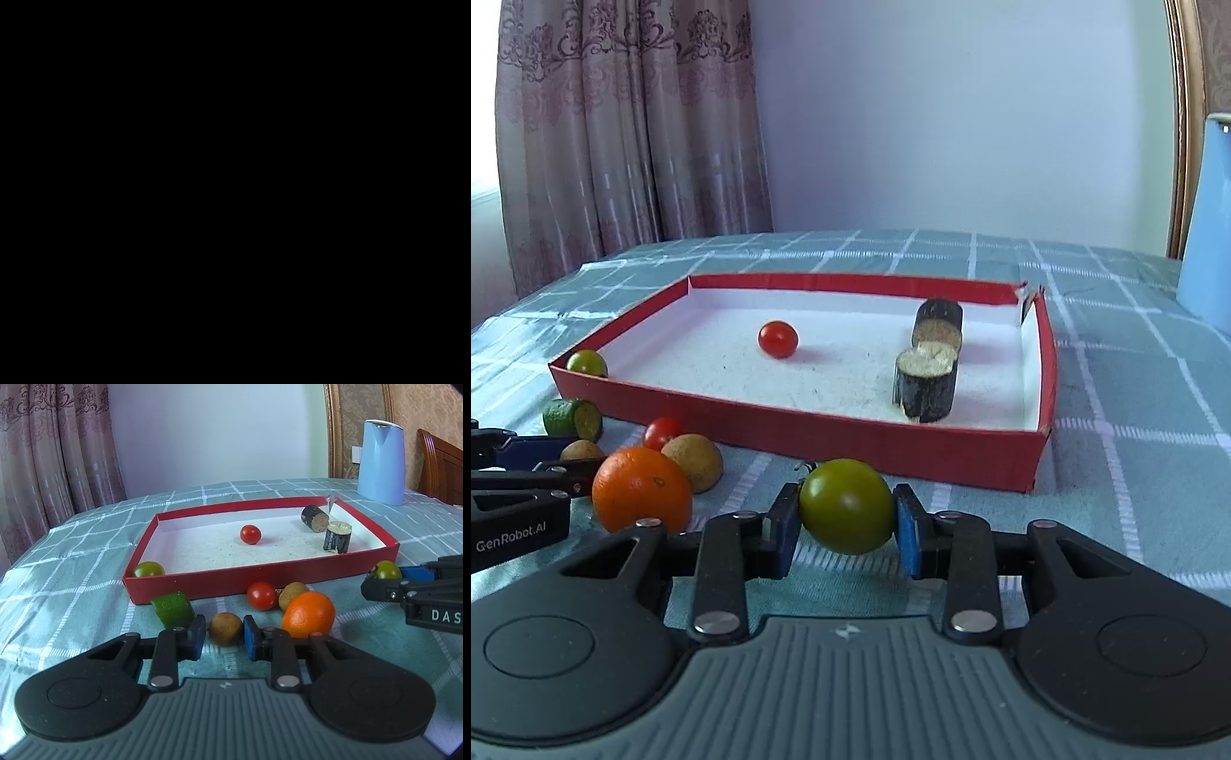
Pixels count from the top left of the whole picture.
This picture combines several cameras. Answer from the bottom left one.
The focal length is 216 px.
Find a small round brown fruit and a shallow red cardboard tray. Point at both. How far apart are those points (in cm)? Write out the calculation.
Small round brown fruit: pixel (225, 628), depth ≈ 14.1 cm
Shallow red cardboard tray: pixel (231, 580), depth ≈ 19.2 cm
Gap across the image ≈ 3.0 cm
Depth gap = 19.2 − 14.1 = 5.1 cm
Total distance = √(gap across the image² + depth gap²) = √(3.0² + 5.1²) = 5.9 cm
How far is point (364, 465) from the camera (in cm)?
45.2
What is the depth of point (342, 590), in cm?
19.4
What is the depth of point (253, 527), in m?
0.28
